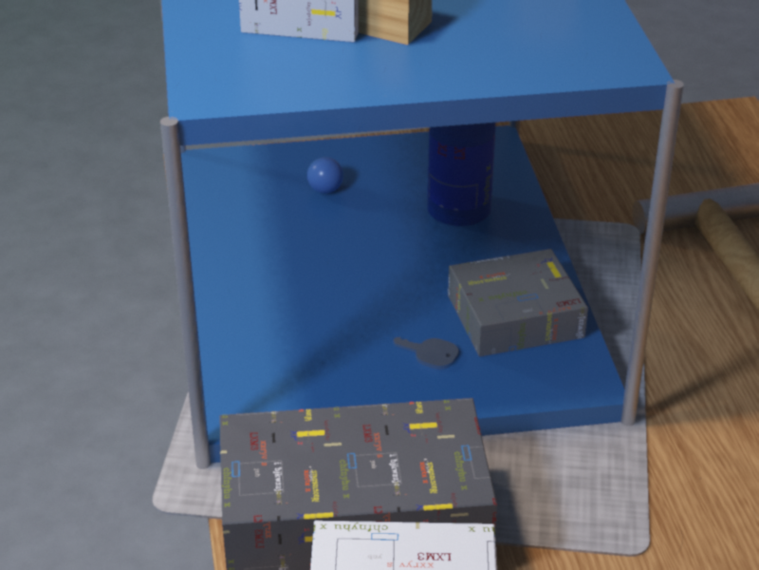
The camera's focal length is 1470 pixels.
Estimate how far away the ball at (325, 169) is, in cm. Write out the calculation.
True size: about 2.8 cm
Endpoints: (325, 157), (325, 192)
Size in pixels = 192 - 157 = 35 px
Depth = focal length * true size / size in pixels = 1470 * 2.8 / 35 = 117.6 cm
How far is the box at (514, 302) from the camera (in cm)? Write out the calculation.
True size: about 8.6 cm
Endpoints: (458, 312), (577, 291)
Size in pixels = sqrt((577 - 458)^2 + (312 - 291)^2) = 121 px
Depth = focal length * true size / size in pixels = 1470 * 8.6 / 121 = 104.5 cm
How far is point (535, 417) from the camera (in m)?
0.992
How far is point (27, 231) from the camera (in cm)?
263.4
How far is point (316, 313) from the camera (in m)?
1.073
